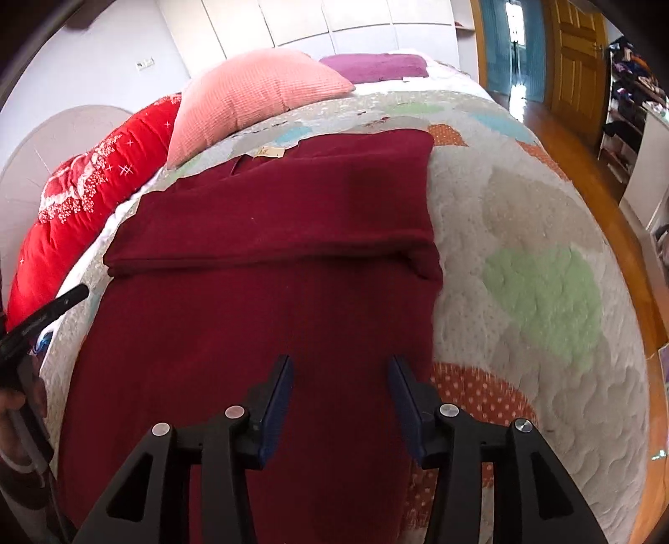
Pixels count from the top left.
At which pixel can you see a pink pillow, and how far away, in meters? Return JSON.
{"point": [255, 101], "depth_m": 0.38}

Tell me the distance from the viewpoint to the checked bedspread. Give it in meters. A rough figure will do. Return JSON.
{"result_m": null}

What is the distance between point (545, 274) and the dark red garment seen at (259, 260), measured point to point, in meters? A rough figure will do. Return JSON.
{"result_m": 0.19}

Is there a quilted bedspread in this image? Return JSON.
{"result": true}

